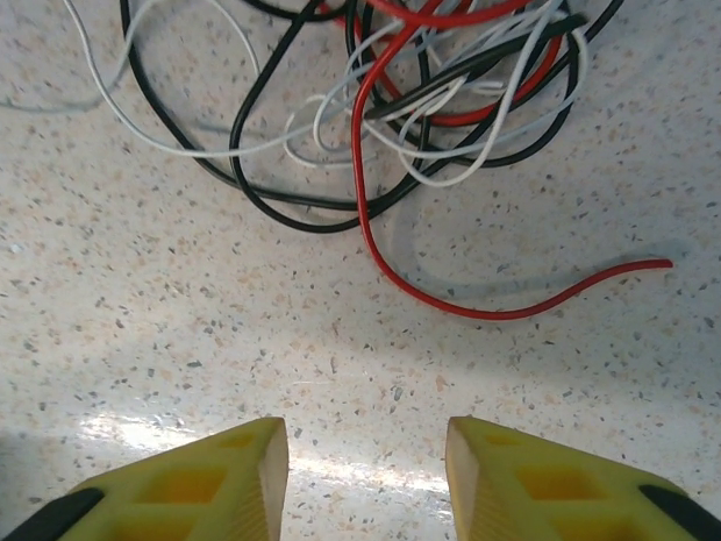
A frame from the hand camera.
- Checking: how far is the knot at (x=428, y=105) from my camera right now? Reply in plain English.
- Maybe 15.3 centimeters.
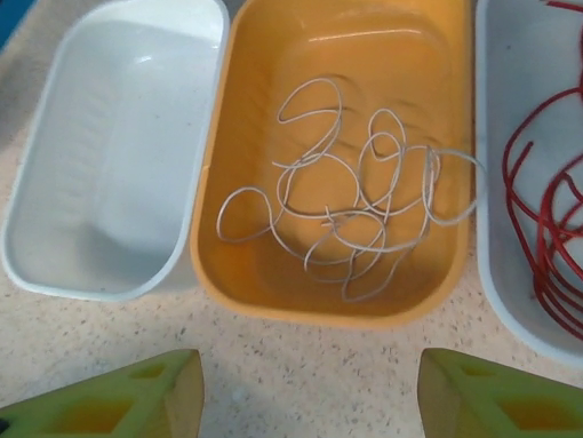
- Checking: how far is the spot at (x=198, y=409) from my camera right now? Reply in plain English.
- Maybe 9.4 centimeters.
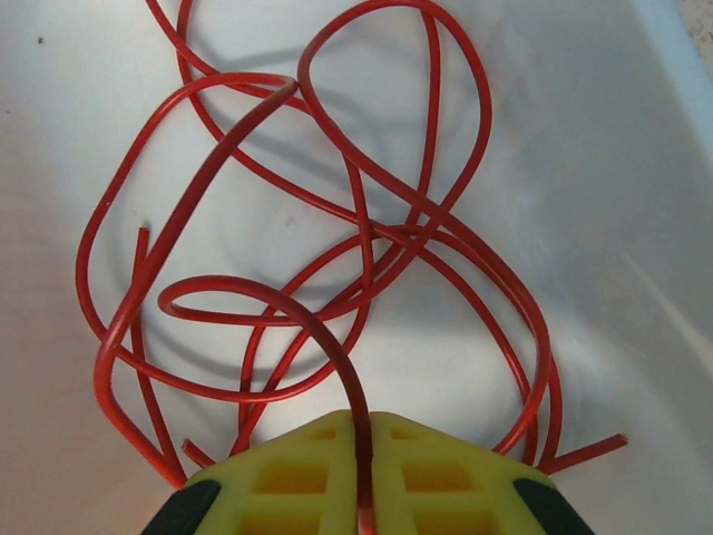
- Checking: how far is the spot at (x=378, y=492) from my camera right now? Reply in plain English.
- Maybe 6.1 centimeters.
